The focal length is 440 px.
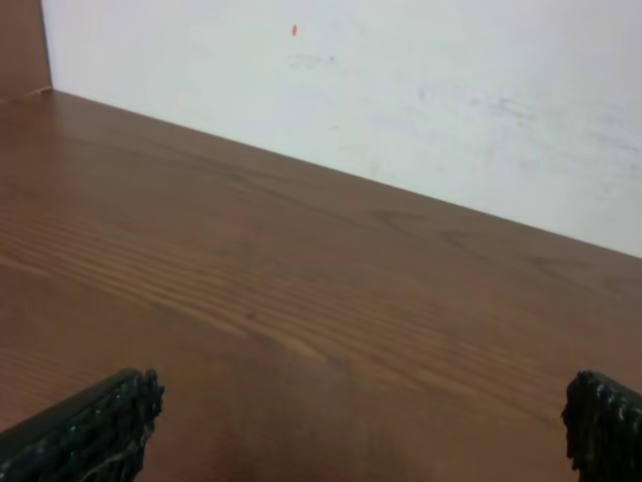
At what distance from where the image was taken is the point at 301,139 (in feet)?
2.022

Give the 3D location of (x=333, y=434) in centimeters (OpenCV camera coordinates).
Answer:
(0.9, 12.2, 27.4)

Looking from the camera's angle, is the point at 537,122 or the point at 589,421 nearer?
the point at 589,421

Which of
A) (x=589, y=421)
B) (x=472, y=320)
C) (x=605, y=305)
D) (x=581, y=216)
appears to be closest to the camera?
(x=589, y=421)

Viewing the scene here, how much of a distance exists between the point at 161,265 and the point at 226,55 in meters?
0.337

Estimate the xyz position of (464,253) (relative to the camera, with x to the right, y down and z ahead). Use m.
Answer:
(0.167, 0.015, 0.491)

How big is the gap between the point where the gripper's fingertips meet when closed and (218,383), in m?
0.221

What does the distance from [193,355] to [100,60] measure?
1.701 feet

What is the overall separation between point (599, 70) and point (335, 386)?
465 mm

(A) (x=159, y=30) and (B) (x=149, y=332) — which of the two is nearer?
(B) (x=149, y=332)

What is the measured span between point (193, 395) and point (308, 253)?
0.189m

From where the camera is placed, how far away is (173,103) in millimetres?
643

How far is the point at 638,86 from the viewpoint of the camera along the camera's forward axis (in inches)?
18.41

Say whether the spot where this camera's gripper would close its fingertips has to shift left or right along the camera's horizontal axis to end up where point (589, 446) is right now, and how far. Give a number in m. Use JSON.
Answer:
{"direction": "right", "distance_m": 0.047}

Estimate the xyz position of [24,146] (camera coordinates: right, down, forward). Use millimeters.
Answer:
(-331, -106, 520)

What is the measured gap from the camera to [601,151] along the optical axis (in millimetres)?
510

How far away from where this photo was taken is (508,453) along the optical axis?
0.280 metres

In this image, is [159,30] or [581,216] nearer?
[581,216]

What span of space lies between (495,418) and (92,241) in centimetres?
36.1

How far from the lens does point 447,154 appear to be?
1.860 ft

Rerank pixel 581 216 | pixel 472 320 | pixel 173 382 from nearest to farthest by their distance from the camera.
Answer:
pixel 173 382 → pixel 472 320 → pixel 581 216

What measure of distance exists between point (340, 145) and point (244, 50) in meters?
0.175

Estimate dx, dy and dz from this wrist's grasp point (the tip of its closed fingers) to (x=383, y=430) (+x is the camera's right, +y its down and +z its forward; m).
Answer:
(0.033, 0.090, 0.187)

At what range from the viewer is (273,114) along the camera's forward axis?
61.0cm

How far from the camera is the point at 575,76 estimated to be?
48.2 centimetres

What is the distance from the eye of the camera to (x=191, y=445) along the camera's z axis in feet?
0.840

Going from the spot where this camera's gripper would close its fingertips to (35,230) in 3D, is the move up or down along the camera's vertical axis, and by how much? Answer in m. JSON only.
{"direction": "up", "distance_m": 0.042}
